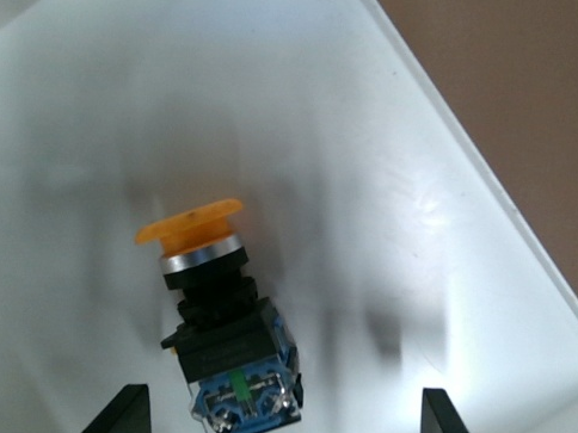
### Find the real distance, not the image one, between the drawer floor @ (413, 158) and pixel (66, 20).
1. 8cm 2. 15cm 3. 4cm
2

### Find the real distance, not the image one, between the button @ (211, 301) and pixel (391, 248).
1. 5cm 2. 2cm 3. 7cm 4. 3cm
3

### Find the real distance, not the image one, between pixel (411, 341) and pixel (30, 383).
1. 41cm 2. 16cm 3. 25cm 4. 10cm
2

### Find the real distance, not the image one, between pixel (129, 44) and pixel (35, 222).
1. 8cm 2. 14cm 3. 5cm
1

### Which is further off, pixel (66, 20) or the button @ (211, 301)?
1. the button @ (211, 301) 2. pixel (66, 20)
2

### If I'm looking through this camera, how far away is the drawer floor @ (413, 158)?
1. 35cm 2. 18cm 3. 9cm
2

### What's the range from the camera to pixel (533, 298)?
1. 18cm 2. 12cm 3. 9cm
1

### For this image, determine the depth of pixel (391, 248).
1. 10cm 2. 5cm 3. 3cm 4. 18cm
4

